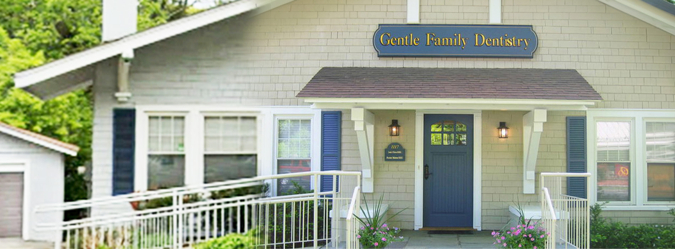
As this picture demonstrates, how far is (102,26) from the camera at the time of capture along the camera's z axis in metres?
7.37

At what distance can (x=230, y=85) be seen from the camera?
7.20 m

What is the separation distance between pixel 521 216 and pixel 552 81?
1735 mm

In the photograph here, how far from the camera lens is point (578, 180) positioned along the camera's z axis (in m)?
9.89

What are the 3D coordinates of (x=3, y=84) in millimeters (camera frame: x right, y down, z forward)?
(-3069, -370, 7383)

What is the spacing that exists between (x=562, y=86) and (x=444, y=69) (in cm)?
142

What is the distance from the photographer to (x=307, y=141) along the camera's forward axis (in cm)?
1006

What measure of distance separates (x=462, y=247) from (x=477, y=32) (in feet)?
8.76

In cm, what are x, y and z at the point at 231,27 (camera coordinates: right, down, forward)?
(-96, -88, 729)

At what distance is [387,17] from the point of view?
9945 mm

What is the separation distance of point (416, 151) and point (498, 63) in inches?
58.6

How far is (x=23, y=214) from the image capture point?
7590 mm

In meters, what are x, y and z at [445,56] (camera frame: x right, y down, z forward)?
(1.33, -0.84, 9.91)

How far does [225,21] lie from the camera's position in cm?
725

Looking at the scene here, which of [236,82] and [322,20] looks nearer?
[236,82]

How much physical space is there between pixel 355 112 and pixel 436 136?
151cm

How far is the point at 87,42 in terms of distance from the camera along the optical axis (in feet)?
24.2

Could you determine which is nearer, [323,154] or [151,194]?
[151,194]

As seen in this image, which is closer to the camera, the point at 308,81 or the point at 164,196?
the point at 164,196

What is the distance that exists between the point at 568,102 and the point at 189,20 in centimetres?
443

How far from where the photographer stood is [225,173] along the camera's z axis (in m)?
6.86
